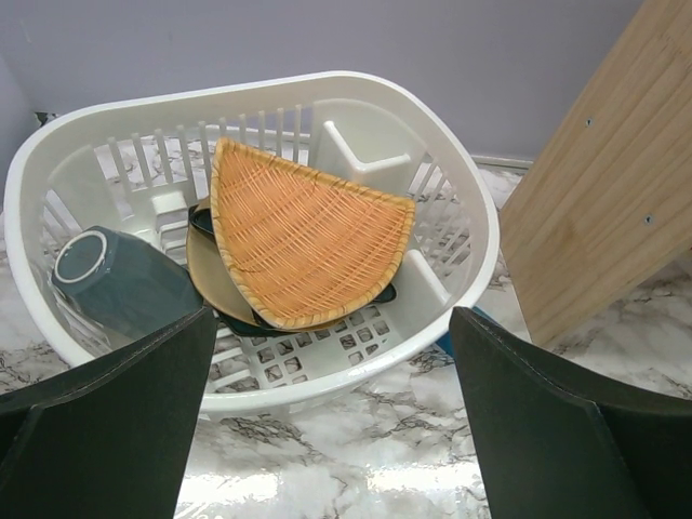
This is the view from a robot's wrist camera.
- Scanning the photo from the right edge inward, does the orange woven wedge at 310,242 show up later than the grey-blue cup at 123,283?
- No.
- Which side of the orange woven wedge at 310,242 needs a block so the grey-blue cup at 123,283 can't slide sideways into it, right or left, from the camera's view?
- Left.
